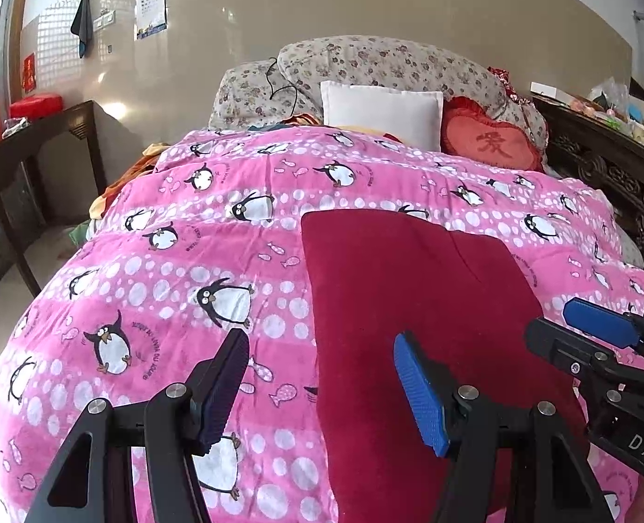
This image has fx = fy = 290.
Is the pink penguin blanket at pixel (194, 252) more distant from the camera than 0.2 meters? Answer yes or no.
yes
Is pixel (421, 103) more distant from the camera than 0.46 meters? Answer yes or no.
yes
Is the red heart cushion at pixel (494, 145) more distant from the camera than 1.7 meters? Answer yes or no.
no
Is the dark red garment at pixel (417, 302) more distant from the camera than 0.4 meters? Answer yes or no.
no
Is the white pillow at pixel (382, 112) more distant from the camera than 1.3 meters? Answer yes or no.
no
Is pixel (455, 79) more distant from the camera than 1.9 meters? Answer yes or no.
no
